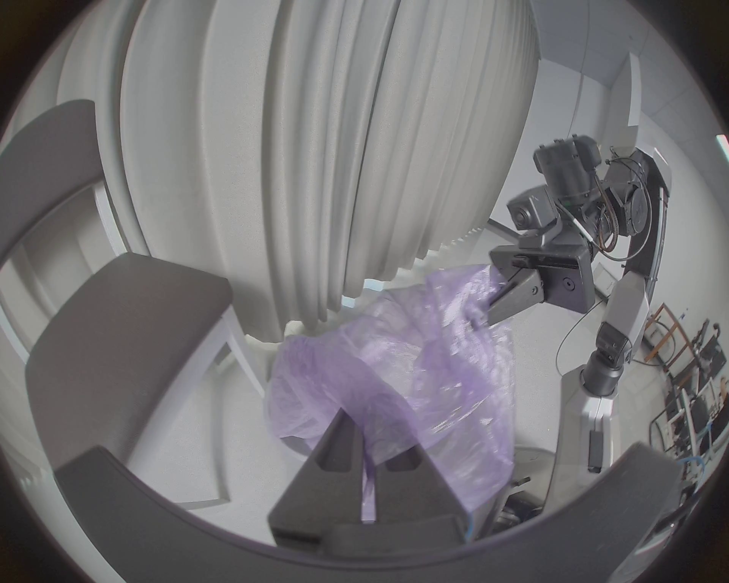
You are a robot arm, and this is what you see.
pixel (x=193, y=274) z-depth: 26.1 centimetres
pixel (x=208, y=262) vs pixel (x=424, y=117) closest: pixel (x=208, y=262)
depth of pixel (x=384, y=137): 50.7 centimetres
pixel (x=257, y=460) vs pixel (x=430, y=186) farther: pixel (x=430, y=186)
